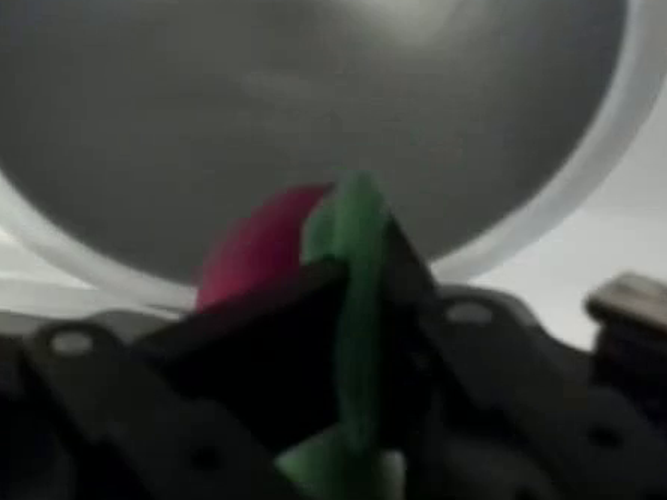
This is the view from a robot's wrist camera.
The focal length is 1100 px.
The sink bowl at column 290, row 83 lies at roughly 251 mm from the camera.
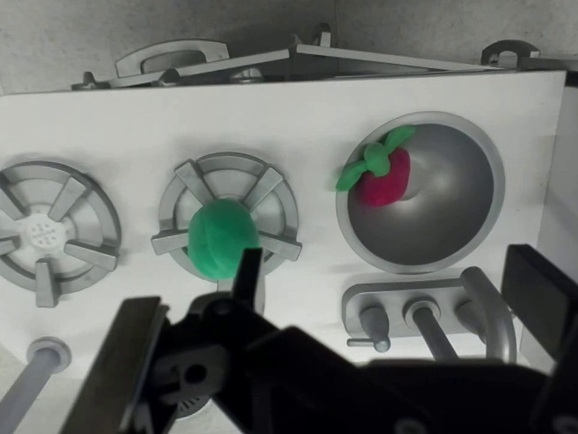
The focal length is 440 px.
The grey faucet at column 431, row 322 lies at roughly 402 mm from the camera.
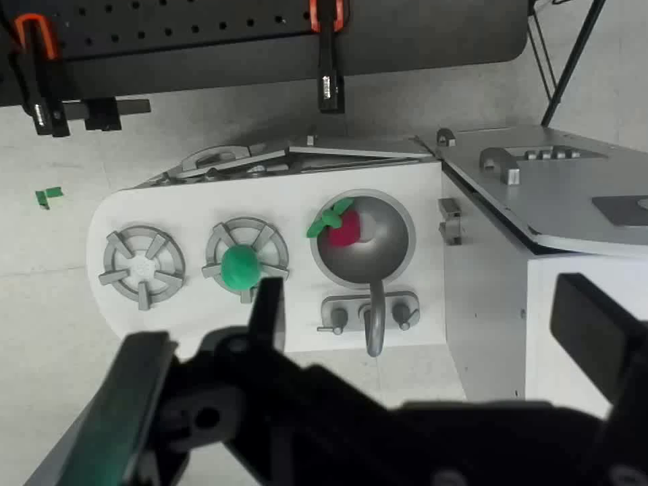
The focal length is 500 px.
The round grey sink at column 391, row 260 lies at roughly 772 mm from the camera.
